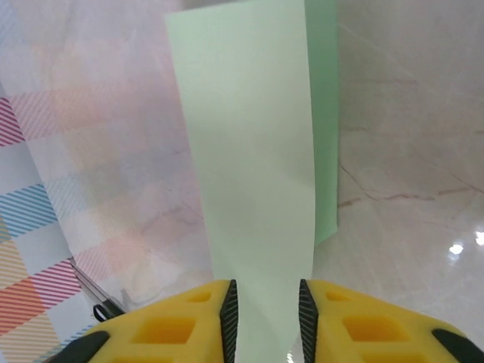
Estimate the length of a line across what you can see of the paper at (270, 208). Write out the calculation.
True size: about 17.6 cm
Edges: (234, 3), (294, 336)
Size in pixels = sqrt((294 - 234)^2 + (336 - 3)^2) = 338 px
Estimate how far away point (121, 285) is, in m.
0.459
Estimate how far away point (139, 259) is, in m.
0.355
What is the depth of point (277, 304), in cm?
19.0
